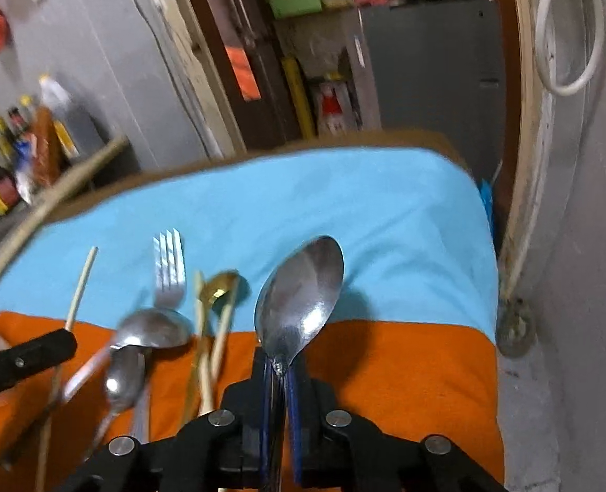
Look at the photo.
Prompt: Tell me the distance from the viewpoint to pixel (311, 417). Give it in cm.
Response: 8.0 cm.

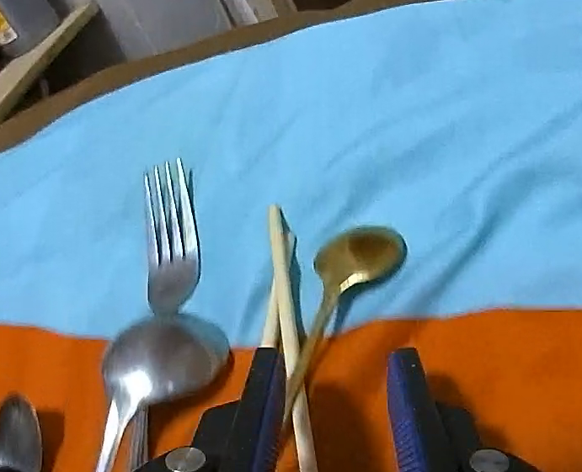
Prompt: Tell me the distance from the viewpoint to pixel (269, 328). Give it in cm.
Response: 16.7 cm.

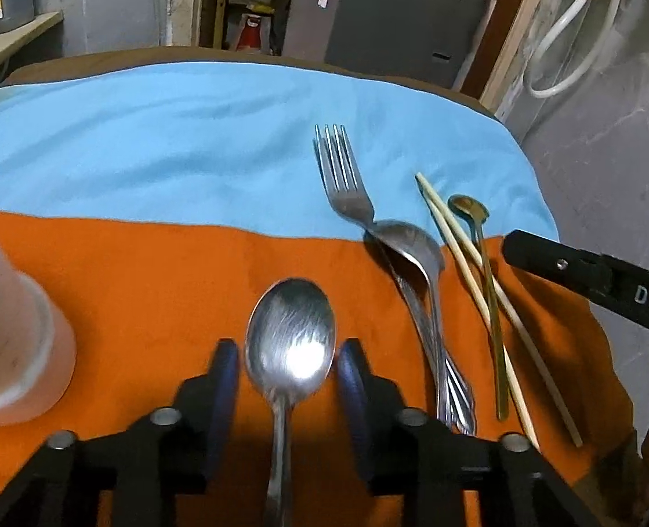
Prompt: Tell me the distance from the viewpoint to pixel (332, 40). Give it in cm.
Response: 88.1 cm.

